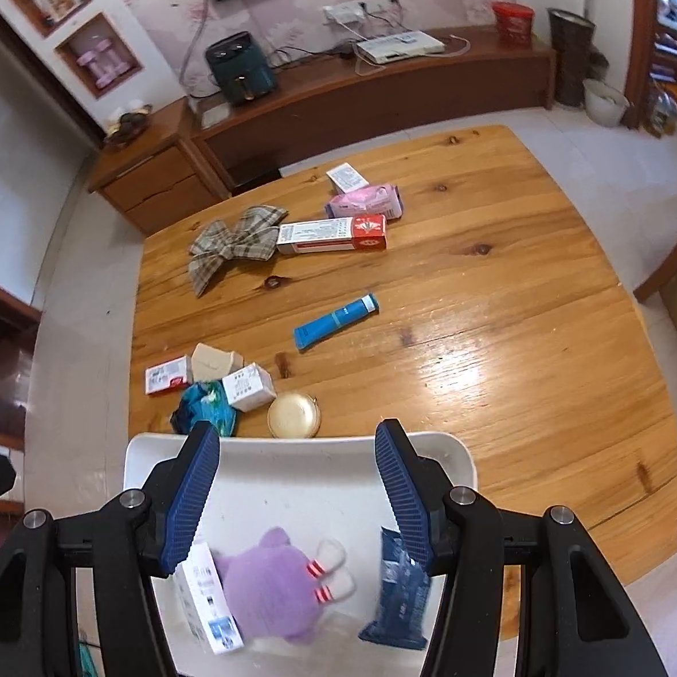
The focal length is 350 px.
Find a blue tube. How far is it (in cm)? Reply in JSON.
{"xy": [334, 322], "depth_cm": 38.3}
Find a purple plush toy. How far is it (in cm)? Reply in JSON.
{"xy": [271, 580], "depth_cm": 24.6}
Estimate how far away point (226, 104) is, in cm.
129.9
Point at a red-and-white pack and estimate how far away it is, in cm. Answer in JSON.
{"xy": [168, 376], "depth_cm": 43.2}
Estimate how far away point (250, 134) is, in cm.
130.3
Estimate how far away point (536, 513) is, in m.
0.235
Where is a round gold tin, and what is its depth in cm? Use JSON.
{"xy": [294, 414], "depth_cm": 35.3}
